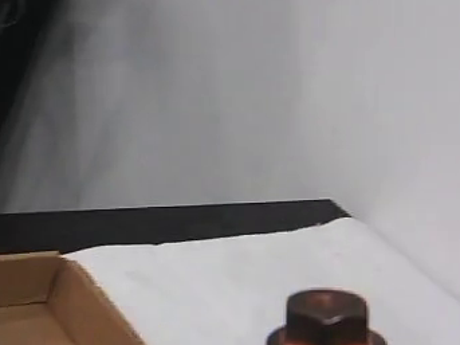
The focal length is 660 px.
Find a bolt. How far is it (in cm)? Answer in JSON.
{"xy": [327, 321], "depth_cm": 10.5}
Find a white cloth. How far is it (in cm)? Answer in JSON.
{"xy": [205, 301], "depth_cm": 59.0}
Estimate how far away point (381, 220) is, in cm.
91.7
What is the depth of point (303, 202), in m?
0.917
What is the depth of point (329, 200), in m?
0.965
